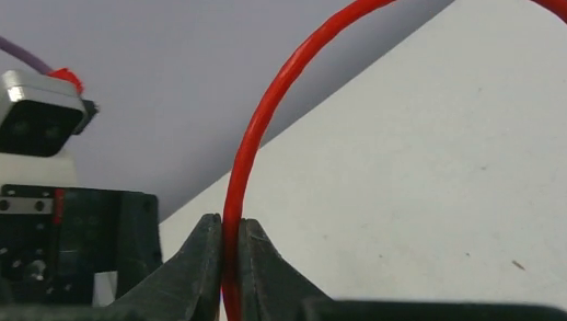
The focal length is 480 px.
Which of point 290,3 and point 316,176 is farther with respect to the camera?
point 290,3

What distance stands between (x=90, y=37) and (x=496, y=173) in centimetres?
51.1

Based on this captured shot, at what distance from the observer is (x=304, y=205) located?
0.60 meters

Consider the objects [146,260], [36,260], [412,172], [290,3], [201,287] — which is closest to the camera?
[201,287]

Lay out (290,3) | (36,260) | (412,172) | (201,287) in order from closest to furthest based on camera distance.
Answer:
(201,287) → (36,260) → (412,172) → (290,3)

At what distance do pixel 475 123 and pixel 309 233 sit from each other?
0.23 m

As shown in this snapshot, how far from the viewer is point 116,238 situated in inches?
11.04

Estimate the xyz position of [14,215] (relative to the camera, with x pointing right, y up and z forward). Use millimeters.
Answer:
(-141, -29, 237)

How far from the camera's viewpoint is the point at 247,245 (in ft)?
0.38

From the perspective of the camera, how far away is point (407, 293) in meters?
0.45

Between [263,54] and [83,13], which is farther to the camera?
[263,54]

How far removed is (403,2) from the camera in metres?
0.81

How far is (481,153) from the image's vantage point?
54.1 centimetres

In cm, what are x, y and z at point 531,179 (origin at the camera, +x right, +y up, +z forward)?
(24.3, -1.9, 48.9)

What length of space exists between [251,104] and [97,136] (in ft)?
0.78

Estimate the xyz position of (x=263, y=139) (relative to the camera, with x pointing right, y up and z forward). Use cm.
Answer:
(-3.4, 3.4, 77.6)

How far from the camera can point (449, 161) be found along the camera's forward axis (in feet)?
1.81

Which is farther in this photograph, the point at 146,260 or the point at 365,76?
the point at 365,76

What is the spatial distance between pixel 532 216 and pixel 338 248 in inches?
7.41

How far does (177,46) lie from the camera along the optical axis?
0.66 metres

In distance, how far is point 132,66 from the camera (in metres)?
0.64

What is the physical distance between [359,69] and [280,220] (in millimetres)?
348

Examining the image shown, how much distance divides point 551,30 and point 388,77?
8.31 inches
